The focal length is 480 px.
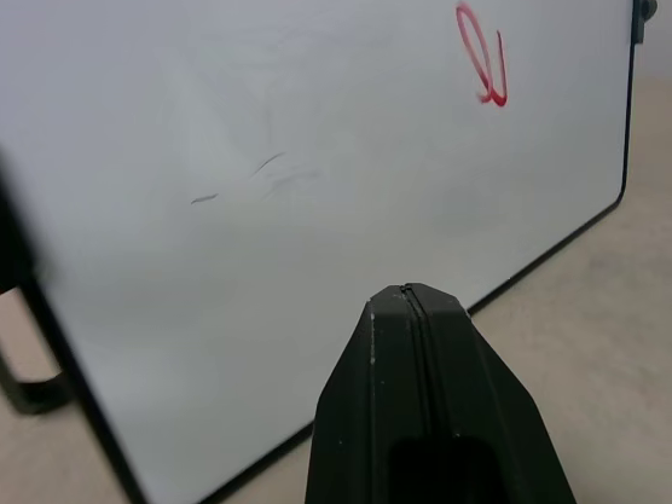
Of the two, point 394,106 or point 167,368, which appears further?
point 394,106

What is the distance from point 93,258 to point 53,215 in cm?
1.2

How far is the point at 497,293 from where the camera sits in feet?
0.72

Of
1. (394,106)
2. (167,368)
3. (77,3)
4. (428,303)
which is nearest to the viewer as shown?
(428,303)

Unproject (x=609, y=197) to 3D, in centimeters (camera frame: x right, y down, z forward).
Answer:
(15.9, -3.2, 27.0)

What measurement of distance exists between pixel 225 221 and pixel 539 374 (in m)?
0.13

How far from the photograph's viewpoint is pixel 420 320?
0.243 feet

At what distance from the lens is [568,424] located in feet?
0.51

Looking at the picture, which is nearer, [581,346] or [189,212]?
[189,212]

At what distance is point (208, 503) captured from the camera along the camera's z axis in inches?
5.38

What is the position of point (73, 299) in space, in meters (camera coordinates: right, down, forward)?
(-0.059, 0.011, 0.108)

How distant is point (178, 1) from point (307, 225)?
0.06 meters

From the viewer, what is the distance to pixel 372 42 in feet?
0.47

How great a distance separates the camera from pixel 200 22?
0.11 meters

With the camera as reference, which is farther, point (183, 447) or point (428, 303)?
point (183, 447)

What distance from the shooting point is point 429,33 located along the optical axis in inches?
6.08

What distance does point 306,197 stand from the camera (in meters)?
0.14

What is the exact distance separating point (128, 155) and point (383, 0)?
8.7cm

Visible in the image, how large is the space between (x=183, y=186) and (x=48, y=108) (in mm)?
31

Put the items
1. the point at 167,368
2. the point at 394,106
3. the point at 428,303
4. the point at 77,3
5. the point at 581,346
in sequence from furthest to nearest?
the point at 581,346 > the point at 394,106 > the point at 167,368 > the point at 77,3 > the point at 428,303

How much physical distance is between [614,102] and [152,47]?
239 mm

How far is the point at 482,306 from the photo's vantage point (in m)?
0.21

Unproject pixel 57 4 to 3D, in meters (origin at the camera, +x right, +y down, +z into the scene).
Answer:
(-0.056, -0.050, 0.098)
